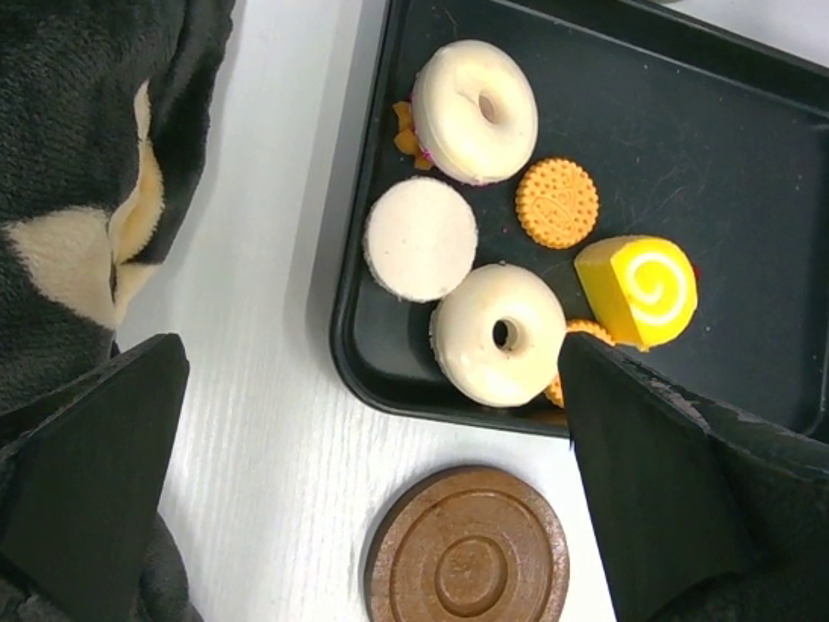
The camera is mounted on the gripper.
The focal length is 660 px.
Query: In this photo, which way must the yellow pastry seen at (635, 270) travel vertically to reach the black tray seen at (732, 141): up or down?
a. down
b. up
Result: b
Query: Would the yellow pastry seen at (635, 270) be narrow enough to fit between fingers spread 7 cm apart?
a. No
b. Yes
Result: b
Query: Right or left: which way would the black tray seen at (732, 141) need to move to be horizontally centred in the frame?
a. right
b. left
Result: b
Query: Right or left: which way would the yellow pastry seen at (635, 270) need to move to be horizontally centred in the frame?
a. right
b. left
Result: b
